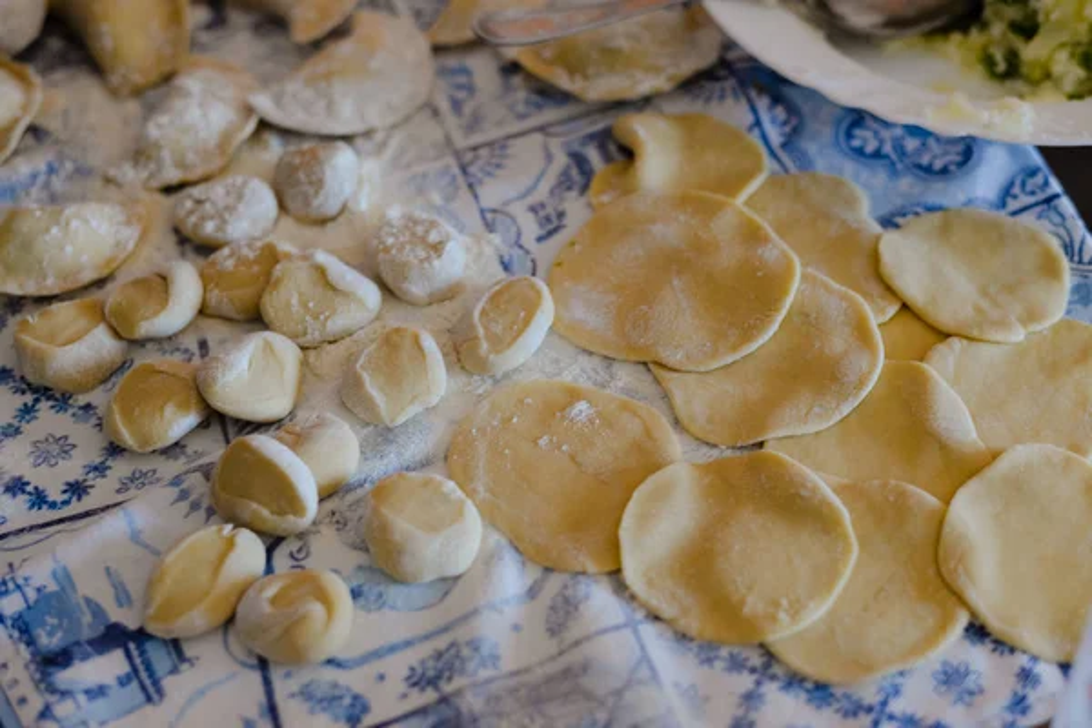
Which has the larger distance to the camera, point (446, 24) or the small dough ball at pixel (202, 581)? point (446, 24)
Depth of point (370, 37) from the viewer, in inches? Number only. 25.2
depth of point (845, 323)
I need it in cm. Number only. 53.7
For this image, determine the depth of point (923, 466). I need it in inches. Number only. 19.9
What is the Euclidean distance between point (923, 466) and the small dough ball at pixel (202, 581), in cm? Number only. 23.0
